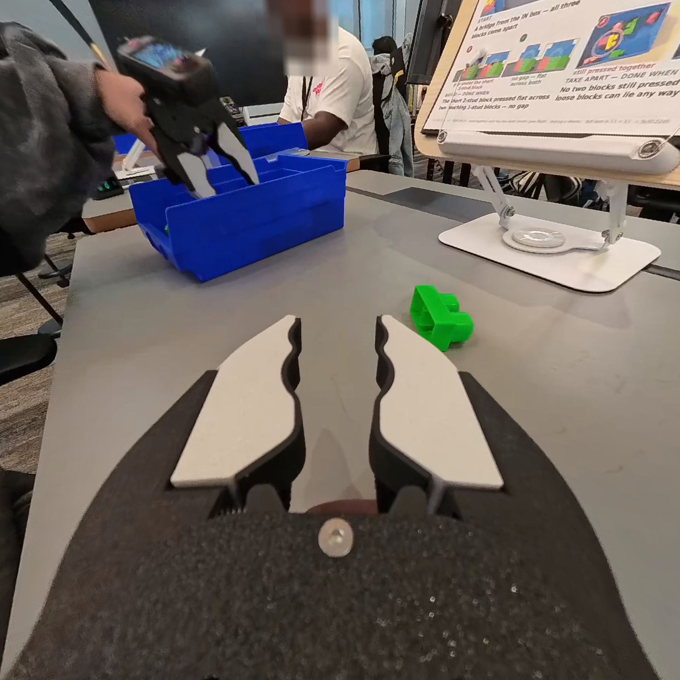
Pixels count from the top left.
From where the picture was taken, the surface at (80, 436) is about 0.218m away.
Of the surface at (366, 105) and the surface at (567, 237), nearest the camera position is the surface at (567, 237).
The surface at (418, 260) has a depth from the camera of 0.393m.
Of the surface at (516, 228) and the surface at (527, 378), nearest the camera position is the surface at (527, 378).
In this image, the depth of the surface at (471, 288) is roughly 0.329m.
